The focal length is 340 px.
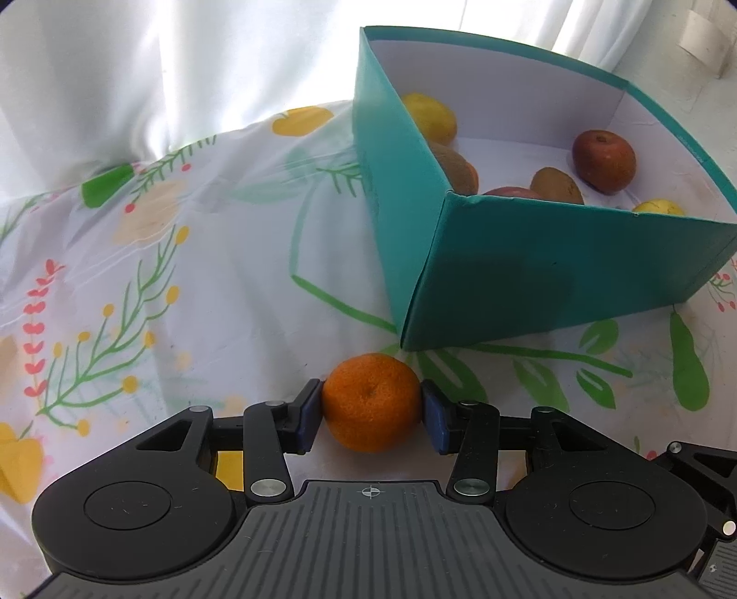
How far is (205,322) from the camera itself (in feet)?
0.59

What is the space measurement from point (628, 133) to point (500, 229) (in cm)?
31.3

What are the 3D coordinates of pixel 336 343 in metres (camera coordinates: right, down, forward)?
(-0.017, 0.021, 0.182)

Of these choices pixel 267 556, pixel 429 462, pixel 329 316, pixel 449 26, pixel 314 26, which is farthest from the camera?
pixel 449 26

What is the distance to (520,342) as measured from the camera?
0.19 metres

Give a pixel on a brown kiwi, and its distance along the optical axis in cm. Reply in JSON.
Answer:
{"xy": [555, 185], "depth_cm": 21.3}

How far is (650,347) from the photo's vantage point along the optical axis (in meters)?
0.19

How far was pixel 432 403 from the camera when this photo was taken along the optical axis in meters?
0.11

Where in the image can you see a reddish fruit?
(513, 191)

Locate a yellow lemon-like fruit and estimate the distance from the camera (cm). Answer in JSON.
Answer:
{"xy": [430, 118], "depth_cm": 22.3}

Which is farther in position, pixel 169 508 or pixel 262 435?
pixel 262 435

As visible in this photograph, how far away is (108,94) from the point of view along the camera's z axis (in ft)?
0.60

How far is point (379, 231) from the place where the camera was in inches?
7.91

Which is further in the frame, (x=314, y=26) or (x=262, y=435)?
(x=314, y=26)

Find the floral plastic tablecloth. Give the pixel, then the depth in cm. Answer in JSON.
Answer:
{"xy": [184, 295], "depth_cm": 18.9}

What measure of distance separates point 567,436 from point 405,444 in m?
0.09

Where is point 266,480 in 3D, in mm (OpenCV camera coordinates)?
(-21, 37, 63)

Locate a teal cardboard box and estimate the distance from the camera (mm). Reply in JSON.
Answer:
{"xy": [529, 272], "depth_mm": 124}

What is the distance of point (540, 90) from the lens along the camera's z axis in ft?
0.79

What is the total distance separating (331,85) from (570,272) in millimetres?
300

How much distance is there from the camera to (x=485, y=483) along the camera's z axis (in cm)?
6.2

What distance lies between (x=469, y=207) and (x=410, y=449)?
0.12 meters

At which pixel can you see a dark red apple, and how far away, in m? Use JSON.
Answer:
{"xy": [604, 160], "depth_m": 0.236}
